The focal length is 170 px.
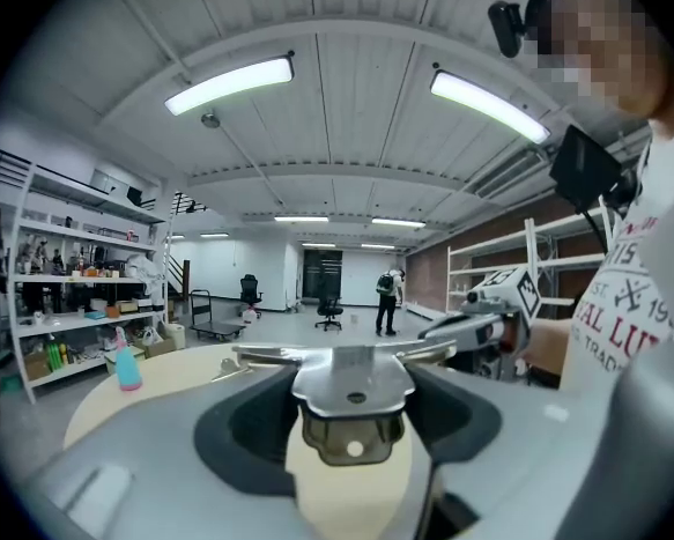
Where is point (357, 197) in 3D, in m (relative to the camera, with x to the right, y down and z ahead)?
(0.424, -1.524, 3.489)

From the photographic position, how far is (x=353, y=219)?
176.20 inches

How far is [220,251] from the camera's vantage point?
522.7cm

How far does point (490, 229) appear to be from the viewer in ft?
9.461

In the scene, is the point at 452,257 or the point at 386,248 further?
the point at 386,248

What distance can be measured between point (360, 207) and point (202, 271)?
216.61 inches

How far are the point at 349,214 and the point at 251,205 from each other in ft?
8.140

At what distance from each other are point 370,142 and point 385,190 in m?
1.233

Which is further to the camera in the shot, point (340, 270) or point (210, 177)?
point (340, 270)

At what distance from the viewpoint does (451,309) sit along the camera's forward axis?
3.515 m

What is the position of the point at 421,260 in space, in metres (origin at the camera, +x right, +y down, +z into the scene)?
(2.780, -0.326, 5.404)

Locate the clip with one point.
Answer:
(349, 392)

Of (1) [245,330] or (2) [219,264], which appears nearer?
(1) [245,330]

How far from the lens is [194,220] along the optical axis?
4.984 m

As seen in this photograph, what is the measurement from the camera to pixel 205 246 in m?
5.234

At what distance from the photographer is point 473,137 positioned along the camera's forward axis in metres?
1.492

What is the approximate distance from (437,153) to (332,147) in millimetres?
1438

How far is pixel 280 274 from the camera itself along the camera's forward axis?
5.183 m
